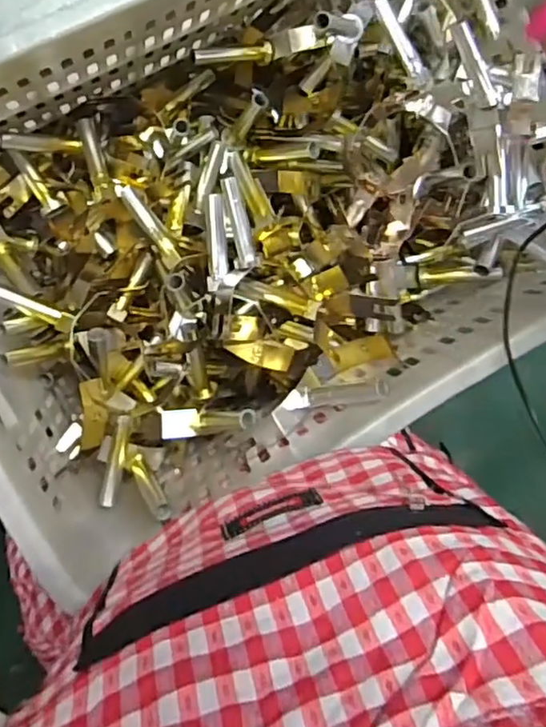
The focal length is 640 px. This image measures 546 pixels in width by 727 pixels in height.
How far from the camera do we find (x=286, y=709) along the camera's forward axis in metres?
0.266

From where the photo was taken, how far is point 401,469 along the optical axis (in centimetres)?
39.5

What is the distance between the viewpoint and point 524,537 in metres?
0.330

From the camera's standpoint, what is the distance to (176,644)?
0.295 m

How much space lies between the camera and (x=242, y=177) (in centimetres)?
52.8

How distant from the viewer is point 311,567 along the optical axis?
1.019ft

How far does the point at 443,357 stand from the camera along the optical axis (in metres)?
0.481

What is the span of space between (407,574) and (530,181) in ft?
1.165

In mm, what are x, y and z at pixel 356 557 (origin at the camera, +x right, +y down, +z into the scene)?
(35, 76, 308)

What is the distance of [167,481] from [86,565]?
13.7cm

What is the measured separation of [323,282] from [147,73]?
0.818ft

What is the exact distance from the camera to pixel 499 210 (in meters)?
0.498

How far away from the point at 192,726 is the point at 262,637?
0.042 meters

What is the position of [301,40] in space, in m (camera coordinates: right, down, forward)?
(0.024, -0.282, 0.493)

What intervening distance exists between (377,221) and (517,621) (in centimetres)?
34.0

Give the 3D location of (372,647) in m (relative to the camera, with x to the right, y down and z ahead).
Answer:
(0.037, 0.100, 0.279)

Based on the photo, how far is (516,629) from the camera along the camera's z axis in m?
0.258
